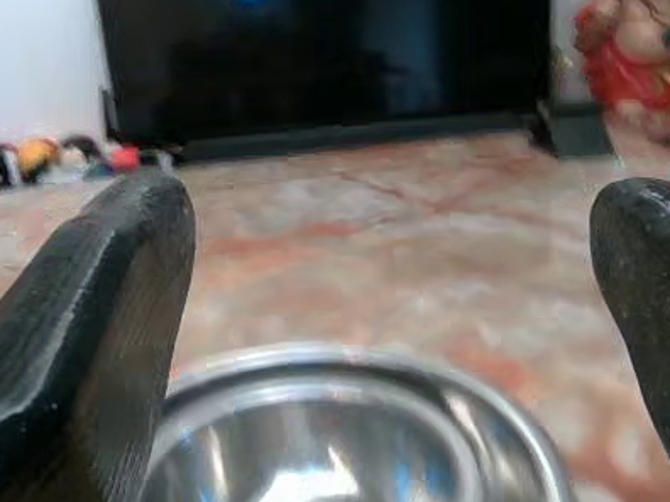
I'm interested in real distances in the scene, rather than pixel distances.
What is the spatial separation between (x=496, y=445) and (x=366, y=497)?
0.052 m

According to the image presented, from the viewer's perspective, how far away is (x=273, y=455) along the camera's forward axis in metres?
0.275

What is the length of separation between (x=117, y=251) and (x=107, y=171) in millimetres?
1597

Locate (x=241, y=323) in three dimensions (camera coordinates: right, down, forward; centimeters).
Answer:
(-6.6, 5.0, 47.0)

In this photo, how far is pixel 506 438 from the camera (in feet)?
0.849

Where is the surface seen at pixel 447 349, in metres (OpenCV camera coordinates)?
(0.066, 0.058, 0.416)

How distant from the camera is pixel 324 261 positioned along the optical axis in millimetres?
574

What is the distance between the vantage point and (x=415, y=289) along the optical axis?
0.503 metres

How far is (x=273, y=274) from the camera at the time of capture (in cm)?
55.5

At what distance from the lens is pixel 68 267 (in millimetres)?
67

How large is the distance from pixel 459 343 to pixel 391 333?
0.145 feet

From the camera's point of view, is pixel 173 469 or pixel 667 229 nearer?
pixel 667 229

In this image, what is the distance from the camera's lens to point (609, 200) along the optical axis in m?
0.103

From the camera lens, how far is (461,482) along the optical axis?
0.240 metres

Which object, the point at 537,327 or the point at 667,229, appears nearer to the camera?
the point at 667,229

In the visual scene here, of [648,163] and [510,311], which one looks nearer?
[510,311]

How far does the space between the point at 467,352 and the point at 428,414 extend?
0.142 meters

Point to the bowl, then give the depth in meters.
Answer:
[339, 491], 0.264 meters
